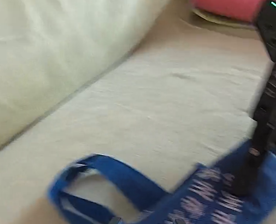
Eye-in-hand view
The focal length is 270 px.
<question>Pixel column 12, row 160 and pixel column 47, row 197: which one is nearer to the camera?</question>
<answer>pixel column 47, row 197</answer>
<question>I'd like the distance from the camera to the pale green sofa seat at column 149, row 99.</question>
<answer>approximately 15.6 inches</answer>
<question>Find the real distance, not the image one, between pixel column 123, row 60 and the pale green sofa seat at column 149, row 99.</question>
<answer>approximately 6.8 inches</answer>
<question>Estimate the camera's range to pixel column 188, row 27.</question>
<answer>approximately 24.0 inches</answer>
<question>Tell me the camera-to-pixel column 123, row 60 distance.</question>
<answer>approximately 21.2 inches</answer>
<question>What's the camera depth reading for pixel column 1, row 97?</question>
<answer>approximately 14.9 inches</answer>
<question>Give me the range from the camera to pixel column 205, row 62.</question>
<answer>approximately 17.7 inches</answer>
